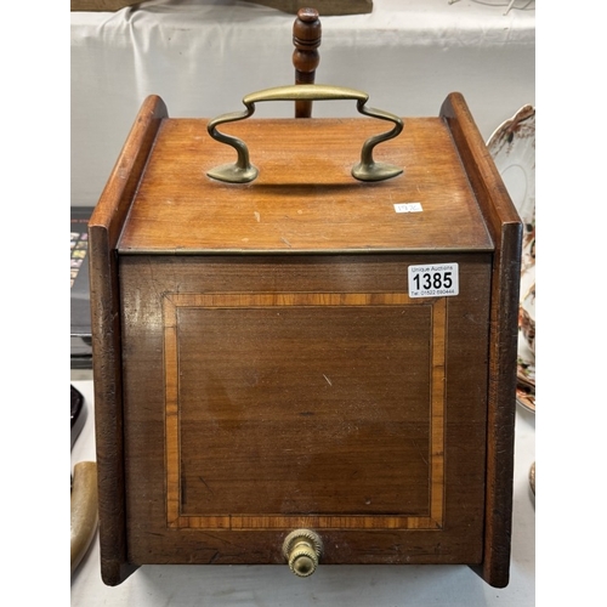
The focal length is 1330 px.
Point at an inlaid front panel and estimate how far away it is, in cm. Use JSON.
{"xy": [301, 408], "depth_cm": 105.3}
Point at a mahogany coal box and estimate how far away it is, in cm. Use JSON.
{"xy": [304, 344], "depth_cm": 104.9}
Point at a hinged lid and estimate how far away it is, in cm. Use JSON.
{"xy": [304, 191], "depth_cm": 111.0}
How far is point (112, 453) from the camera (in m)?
1.049
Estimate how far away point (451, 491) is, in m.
1.065
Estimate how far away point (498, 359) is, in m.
1.045
